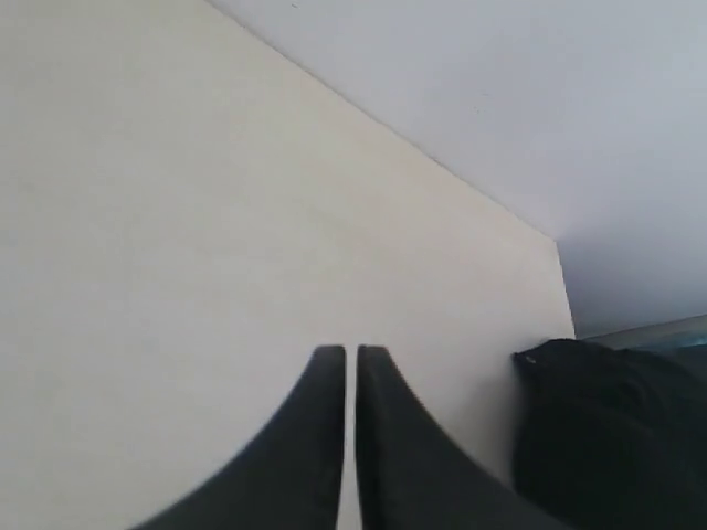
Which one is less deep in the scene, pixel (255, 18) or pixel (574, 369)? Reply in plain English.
Pixel (255, 18) sits closer.
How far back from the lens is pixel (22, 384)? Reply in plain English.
Roughly 10.1 inches.
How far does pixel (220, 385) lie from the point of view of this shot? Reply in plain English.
That's 13.0 inches.
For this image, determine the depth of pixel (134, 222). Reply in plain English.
Somewhere near 12.7 inches.
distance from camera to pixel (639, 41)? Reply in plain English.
18.0 inches, roughly.
